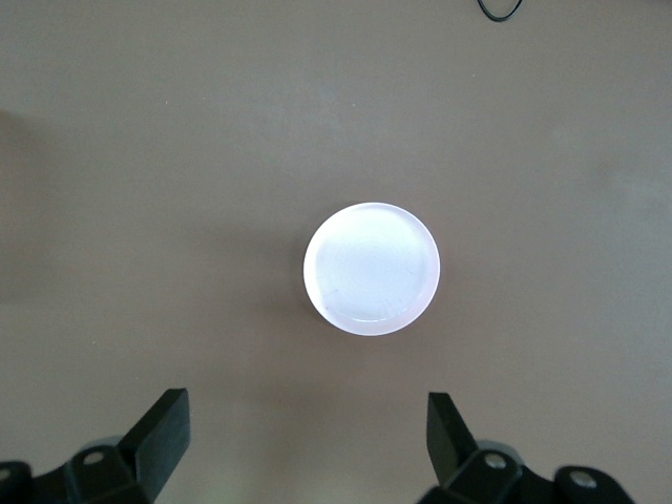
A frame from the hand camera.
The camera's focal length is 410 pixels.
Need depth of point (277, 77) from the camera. Roughly 52.5 cm from the viewpoint.
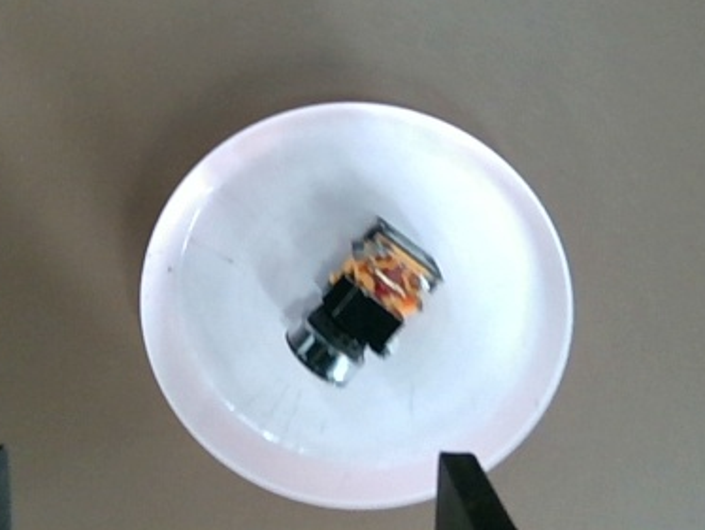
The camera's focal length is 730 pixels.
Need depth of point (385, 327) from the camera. Roughly 30.6 cm from the viewpoint.
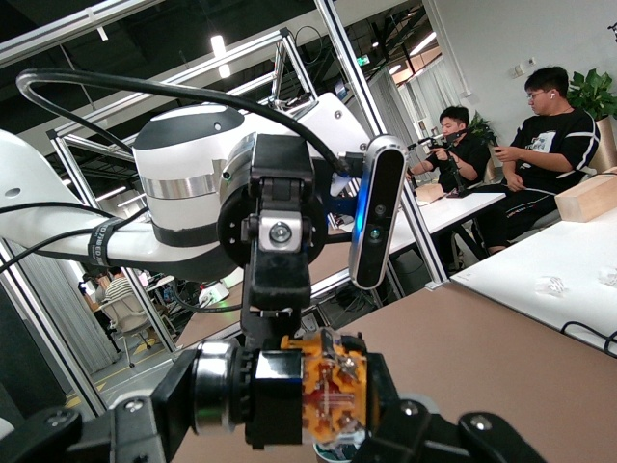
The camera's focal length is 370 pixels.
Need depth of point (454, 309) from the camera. Roughly 105.7 cm from the viewpoint.
